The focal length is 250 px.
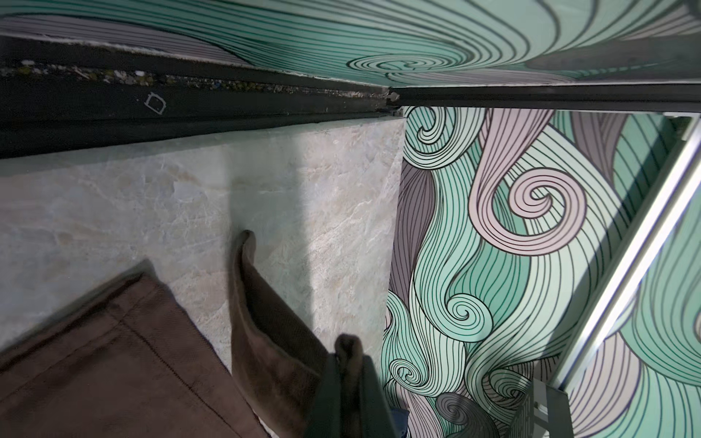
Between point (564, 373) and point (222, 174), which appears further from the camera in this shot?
point (564, 373)

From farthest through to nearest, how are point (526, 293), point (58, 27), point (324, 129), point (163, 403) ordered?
point (526, 293)
point (324, 129)
point (163, 403)
point (58, 27)

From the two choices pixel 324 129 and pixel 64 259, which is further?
pixel 324 129

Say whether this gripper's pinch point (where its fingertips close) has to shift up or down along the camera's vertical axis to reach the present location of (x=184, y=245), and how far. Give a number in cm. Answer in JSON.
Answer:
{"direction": "up", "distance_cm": 3.7}

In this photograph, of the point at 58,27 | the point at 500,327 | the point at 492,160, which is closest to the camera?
the point at 58,27

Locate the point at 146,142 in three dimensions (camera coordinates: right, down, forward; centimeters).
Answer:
(-12.3, -4.8, 15.2)

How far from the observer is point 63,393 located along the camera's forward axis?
136mm

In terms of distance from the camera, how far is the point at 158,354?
0.567 ft

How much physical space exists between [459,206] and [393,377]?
0.587 meters

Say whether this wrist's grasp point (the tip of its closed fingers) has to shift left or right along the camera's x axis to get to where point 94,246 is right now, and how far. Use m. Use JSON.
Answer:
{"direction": "left", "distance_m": 0.142}

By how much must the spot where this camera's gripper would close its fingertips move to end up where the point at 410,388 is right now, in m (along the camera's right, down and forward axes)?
(0.209, 0.437, 0.687)

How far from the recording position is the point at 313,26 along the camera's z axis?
0.126 meters

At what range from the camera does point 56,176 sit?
0.121 meters

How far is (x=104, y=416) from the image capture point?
155 mm

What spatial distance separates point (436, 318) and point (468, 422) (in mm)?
324

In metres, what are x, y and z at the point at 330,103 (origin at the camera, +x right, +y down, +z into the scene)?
(-0.021, -0.163, 0.353)

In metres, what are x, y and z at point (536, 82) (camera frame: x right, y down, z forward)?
(0.271, -0.189, 0.347)

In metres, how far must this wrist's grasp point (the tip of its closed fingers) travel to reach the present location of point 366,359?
0.011

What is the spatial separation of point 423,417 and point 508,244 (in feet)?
2.058

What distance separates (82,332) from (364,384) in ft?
0.545

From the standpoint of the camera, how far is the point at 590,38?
14.1 centimetres

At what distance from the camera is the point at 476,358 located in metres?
0.619

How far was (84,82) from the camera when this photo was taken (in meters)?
0.156

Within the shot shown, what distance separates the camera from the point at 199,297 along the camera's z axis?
200mm

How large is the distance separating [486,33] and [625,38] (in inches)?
3.20

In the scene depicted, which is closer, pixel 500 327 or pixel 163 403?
pixel 163 403

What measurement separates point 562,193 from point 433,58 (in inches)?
14.78
